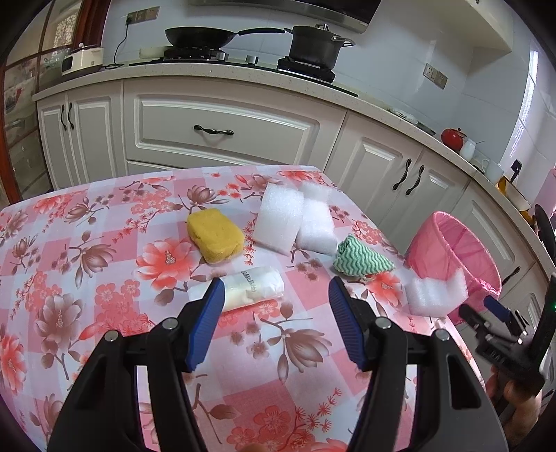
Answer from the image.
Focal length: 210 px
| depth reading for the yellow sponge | 0.229 m. |
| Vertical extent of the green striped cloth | 0.048 m. |
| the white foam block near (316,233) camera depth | 0.283 m. |
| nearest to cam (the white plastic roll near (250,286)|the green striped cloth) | The white plastic roll. |
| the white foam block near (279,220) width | 0.051 m. |
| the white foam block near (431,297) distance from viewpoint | 0.237 m. |
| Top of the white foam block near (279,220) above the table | 0.062 m. |
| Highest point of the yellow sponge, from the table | 0.032 m. |
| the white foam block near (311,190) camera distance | 0.311 m. |
